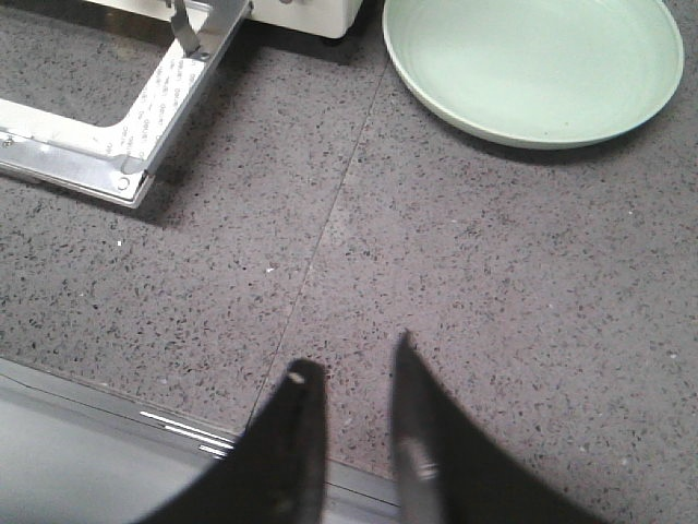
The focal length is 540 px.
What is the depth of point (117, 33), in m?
0.388
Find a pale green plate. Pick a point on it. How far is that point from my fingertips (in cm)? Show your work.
Where the fingertips would meet: pixel (359, 396), depth ≈ 11.7 cm
Pale green plate: pixel (521, 73), depth ≈ 37.1 cm
Forward = object depth - fingertip depth = 37.1 - 11.7 = 25.4 cm
Right of the fingertips ≈ 11.8 cm
Down from the fingertips ≈ -15.2 cm
Total distance = sqrt(forward^2 + right^2 + down^2) = sqrt(25.4^2 + 11.8^2 + (-15.2)^2) = 31.9 cm
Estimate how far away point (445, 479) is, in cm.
7.0
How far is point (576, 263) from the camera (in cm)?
30.9
